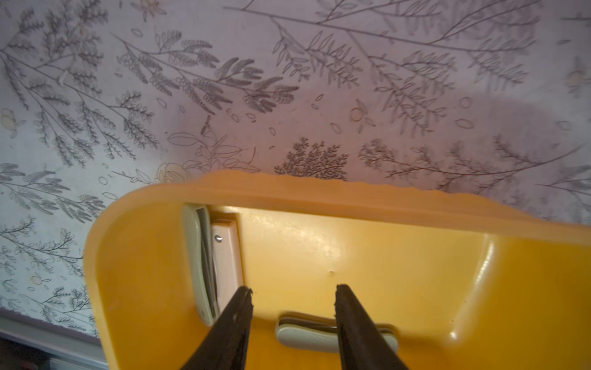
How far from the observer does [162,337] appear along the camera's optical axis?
137 millimetres

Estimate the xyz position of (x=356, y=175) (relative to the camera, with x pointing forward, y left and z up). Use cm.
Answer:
(13.5, -4.2, 0.5)

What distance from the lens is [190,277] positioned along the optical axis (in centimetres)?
15.9

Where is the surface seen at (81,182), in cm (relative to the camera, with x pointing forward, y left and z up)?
(15.0, 15.3, 0.1)

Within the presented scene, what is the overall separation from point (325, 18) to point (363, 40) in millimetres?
24

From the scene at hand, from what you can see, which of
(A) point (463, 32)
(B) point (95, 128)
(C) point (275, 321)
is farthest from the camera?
(C) point (275, 321)

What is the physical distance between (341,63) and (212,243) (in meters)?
0.14

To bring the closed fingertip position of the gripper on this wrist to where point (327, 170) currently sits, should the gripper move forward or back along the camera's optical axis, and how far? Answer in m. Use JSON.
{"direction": "forward", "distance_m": 0.040}

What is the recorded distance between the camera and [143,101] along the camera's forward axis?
0.425 feet

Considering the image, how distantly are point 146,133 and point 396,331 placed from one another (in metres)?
0.23

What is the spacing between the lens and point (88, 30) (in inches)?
4.71

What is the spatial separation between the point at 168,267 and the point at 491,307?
0.22m

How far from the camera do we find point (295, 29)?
0.373 feet

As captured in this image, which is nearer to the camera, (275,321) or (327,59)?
(327,59)

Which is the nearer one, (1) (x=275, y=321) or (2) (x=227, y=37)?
(2) (x=227, y=37)

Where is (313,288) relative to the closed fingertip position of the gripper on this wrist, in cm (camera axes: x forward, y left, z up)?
(6.5, -1.6, -2.4)

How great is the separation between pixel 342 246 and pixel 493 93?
123mm

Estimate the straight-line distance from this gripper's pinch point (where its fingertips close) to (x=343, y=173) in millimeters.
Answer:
77

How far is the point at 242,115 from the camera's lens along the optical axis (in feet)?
0.42

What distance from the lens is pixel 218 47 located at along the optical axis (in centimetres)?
11.8

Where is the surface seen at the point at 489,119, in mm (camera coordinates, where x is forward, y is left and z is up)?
(121, -117, 35)

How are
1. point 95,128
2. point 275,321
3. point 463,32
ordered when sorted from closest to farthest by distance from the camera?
point 463,32, point 95,128, point 275,321

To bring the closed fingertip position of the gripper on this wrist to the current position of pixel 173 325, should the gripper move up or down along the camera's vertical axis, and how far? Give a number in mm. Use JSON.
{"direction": "down", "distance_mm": 42}

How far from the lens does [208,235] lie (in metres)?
0.15

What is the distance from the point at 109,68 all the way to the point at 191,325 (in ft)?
0.57

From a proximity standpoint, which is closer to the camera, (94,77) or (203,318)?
(94,77)

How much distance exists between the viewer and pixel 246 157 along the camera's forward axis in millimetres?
135
